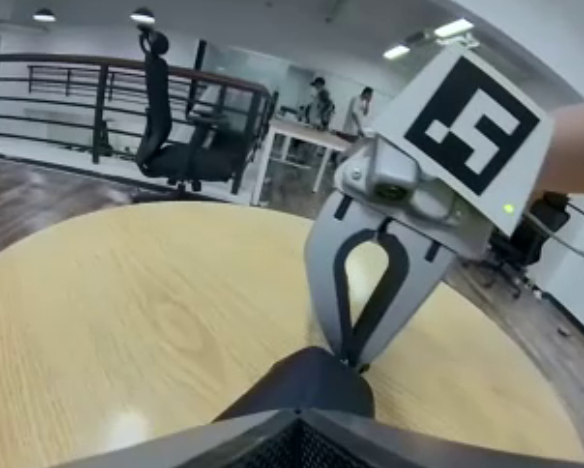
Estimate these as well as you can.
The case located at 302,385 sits 130 mm from the camera.
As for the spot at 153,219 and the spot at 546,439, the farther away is the spot at 153,219.
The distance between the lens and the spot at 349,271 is 369 mm.
